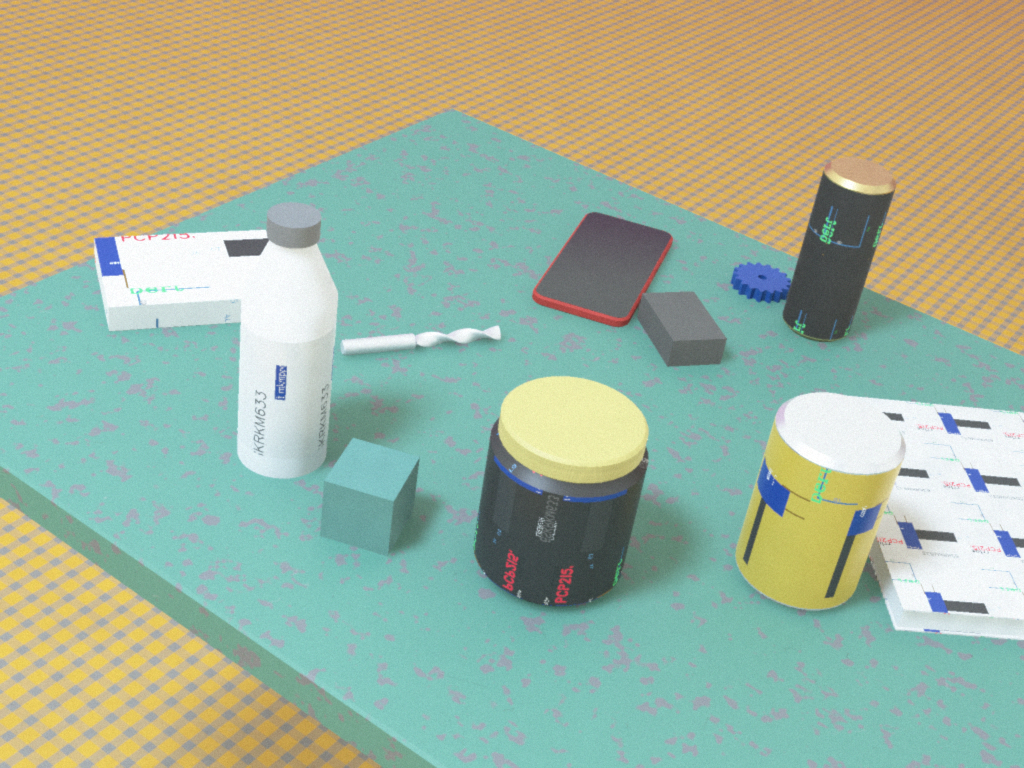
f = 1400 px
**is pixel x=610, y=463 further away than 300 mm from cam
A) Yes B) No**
A) Yes

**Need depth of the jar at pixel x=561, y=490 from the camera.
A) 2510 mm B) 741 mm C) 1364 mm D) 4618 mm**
B) 741 mm

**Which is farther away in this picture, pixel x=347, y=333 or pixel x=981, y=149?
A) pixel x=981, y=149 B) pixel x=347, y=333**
A) pixel x=981, y=149

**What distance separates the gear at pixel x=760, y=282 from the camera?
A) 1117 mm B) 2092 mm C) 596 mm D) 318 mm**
A) 1117 mm

